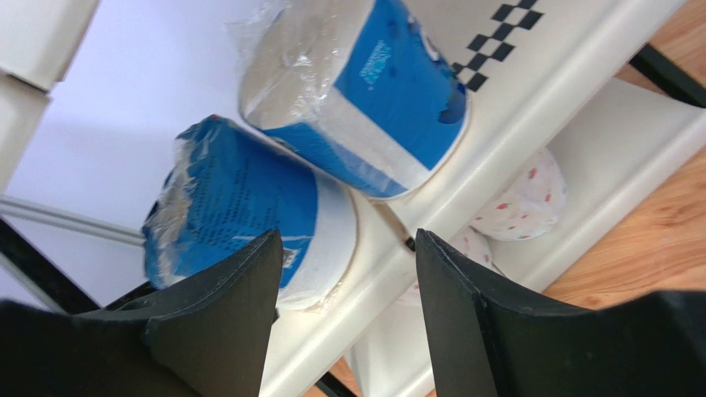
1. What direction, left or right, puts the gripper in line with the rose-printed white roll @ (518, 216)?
right
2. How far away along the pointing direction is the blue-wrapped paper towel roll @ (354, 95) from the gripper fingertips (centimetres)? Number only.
4.9
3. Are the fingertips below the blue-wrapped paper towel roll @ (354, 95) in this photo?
yes
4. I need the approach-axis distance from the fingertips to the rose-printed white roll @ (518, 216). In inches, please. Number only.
4.2
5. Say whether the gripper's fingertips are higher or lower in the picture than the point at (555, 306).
higher
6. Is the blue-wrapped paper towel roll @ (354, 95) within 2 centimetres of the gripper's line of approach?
no
